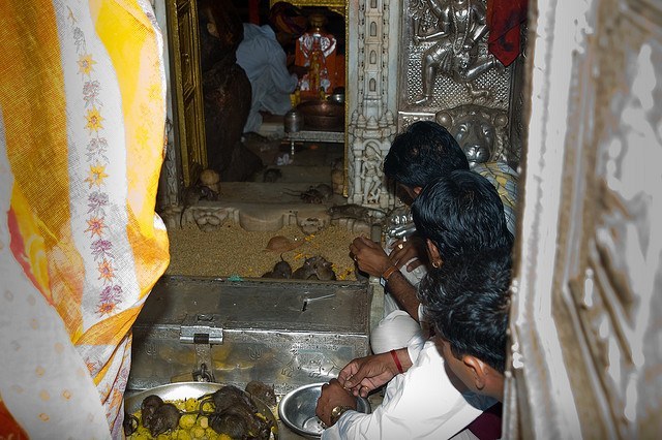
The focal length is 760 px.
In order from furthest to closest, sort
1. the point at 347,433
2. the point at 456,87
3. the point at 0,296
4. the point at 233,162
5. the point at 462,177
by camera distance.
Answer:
the point at 233,162 → the point at 456,87 → the point at 462,177 → the point at 347,433 → the point at 0,296

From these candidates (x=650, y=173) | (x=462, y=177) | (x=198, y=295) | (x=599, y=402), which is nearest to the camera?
(x=650, y=173)

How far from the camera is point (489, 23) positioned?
5594 mm

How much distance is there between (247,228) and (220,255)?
50 centimetres

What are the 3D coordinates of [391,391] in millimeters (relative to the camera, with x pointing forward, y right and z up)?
(2621, 210, -597)

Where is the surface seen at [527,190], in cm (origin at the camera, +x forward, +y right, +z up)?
(87, 23, 3)

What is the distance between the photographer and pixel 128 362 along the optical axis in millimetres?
1745

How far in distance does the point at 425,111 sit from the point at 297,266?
1.63 meters

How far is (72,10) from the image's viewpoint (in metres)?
1.45

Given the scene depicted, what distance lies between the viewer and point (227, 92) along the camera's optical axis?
8430 millimetres

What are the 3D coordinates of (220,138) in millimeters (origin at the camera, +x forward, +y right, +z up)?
(8102, -1180, 870)

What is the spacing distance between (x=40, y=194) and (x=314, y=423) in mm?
2290

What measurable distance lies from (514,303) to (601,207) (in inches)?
10.2

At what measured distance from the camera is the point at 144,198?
1.53 metres

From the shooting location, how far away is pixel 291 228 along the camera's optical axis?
6156 millimetres

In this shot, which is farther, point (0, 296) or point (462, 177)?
point (462, 177)

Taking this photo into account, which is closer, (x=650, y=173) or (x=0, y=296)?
(x=650, y=173)

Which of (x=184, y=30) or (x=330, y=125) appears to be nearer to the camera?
(x=184, y=30)

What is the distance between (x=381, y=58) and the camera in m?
5.80

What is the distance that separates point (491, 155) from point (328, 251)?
58.7 inches

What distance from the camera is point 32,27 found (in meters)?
1.45

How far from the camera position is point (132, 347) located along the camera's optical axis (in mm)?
3789

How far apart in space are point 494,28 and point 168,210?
9.71 feet
